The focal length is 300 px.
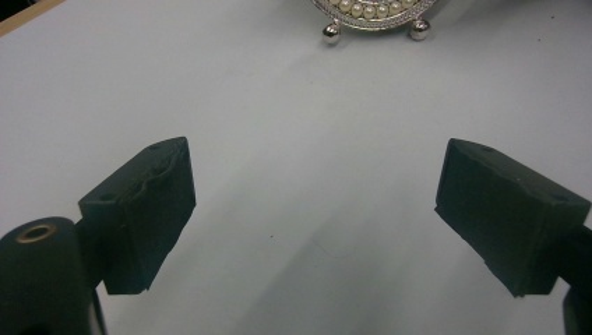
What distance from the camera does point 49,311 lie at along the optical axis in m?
0.05

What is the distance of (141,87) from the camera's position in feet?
0.71

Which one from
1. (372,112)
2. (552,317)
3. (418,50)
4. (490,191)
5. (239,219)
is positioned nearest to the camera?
(490,191)

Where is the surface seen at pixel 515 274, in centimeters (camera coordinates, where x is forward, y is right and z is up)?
(7.1, 5.2, -2.5)

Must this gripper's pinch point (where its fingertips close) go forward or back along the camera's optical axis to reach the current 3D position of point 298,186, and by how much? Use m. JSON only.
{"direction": "forward", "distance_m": 0.044}

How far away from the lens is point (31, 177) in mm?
183

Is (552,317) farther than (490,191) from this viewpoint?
Yes

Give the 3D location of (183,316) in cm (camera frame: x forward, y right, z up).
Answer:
(12.6, -4.7, -6.2)

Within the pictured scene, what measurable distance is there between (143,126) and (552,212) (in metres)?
0.20

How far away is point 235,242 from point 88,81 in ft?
0.61

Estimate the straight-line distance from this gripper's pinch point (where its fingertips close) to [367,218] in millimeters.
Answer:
49

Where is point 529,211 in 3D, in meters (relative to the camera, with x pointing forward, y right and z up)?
(0.067, 0.052, -0.010)

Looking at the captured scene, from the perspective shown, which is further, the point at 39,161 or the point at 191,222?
the point at 39,161

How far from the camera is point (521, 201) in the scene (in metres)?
0.07

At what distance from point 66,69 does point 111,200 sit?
0.810 feet

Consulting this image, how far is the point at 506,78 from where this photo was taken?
0.17 m

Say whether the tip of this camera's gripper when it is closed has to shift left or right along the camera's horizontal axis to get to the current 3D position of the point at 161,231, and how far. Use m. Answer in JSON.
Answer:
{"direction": "left", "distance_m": 0.040}

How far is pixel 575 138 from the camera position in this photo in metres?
0.14

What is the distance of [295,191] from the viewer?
150 millimetres

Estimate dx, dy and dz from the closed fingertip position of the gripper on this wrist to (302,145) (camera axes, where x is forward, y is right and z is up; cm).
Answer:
(5.7, -0.1, 0.7)

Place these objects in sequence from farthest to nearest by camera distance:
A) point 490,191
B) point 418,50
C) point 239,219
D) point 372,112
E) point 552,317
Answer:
point 418,50 → point 372,112 → point 239,219 → point 552,317 → point 490,191

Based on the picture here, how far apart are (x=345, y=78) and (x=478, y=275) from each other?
0.416ft

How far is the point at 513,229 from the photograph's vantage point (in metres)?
0.07

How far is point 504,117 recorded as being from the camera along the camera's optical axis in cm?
15.5

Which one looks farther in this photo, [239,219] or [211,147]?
[211,147]

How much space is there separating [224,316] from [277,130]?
0.10 m

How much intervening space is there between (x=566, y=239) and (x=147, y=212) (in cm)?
9.4
